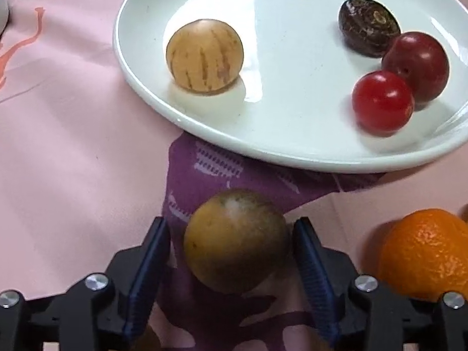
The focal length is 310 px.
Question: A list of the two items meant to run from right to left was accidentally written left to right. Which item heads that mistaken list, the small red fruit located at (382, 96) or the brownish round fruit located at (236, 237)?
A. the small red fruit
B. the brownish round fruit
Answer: B.

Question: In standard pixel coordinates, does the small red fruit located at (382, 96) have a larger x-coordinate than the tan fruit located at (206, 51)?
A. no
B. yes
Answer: B.

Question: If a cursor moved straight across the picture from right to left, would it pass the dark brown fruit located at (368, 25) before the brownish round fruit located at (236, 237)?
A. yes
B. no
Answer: A.

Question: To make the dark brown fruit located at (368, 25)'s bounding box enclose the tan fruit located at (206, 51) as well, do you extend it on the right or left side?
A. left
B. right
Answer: A.

